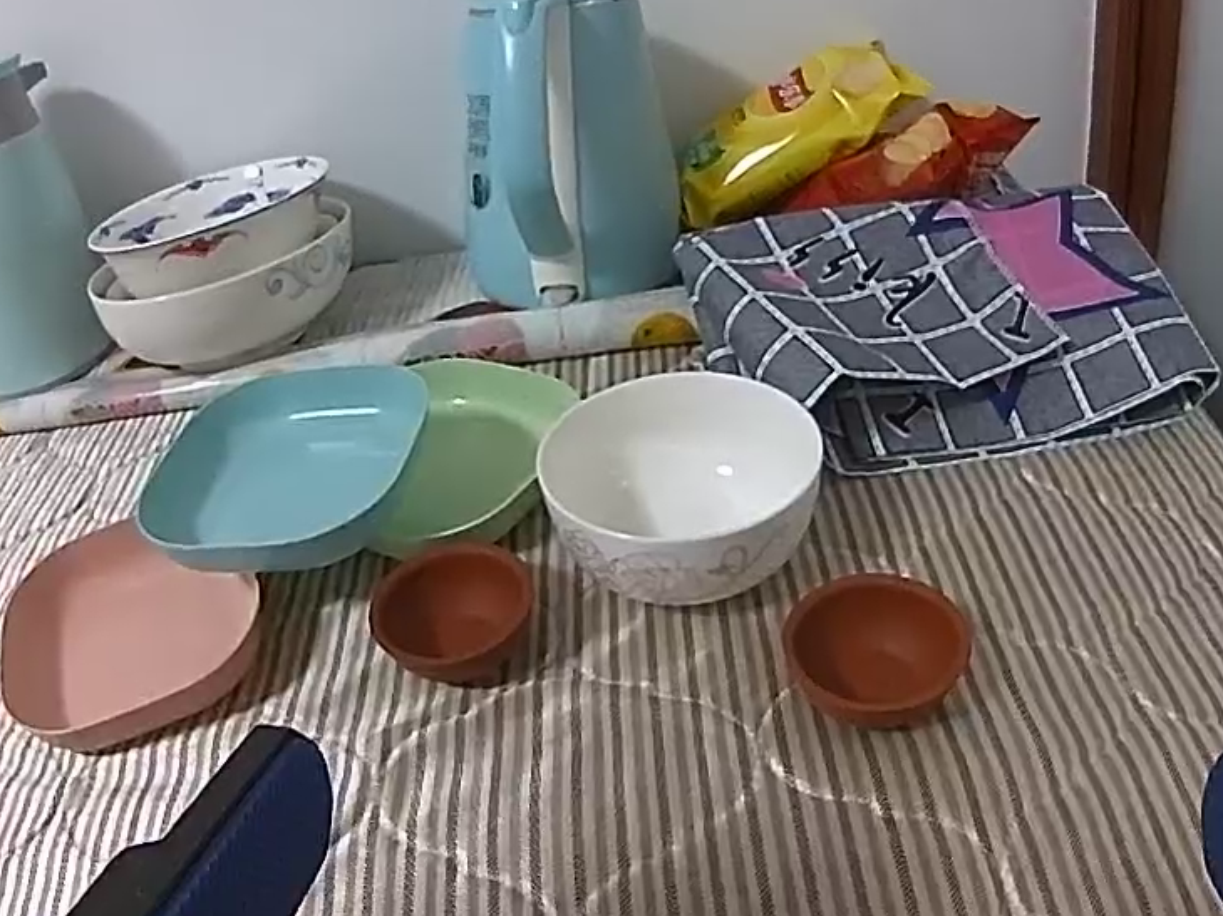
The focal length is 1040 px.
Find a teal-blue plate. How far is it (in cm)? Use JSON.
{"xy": [275, 478], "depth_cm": 48.0}
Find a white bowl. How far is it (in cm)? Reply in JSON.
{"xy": [676, 486], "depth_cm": 48.7}
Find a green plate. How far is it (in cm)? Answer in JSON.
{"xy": [461, 486], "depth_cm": 51.7}
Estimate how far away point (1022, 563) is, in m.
0.458
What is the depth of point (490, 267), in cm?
63.6
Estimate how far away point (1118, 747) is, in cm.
36.8
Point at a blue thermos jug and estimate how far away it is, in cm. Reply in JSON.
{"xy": [573, 176], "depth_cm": 58.5}
